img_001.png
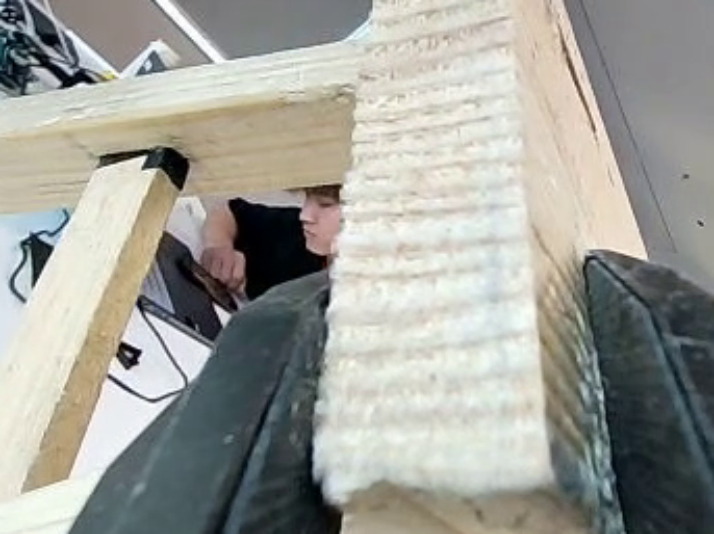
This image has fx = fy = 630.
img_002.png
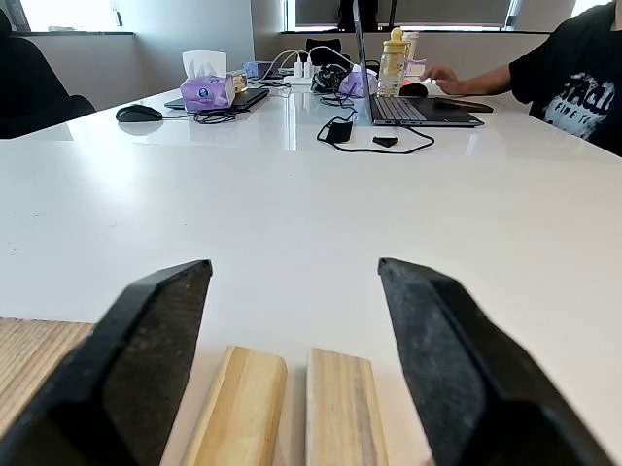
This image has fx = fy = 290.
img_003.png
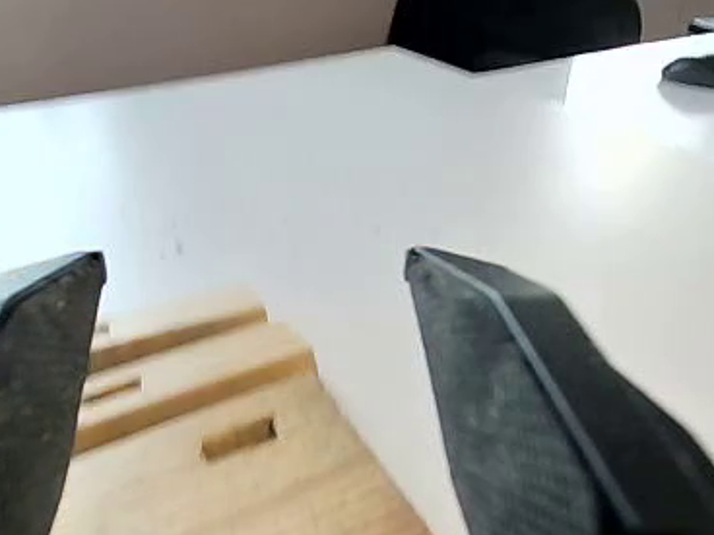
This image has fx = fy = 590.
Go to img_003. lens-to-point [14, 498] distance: 6.7 centimeters
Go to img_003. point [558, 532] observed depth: 6.3 centimeters
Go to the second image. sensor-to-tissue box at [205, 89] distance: 72.5 centimeters
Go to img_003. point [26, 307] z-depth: 7.1 centimeters
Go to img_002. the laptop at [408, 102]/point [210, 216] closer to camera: Point [210, 216]
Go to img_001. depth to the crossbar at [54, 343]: 14.2 centimeters
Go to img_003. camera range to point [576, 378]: 6.6 centimeters
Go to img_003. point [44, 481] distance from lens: 7.5 centimeters
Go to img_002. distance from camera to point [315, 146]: 50.9 centimeters
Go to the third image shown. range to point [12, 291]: 7.3 centimeters
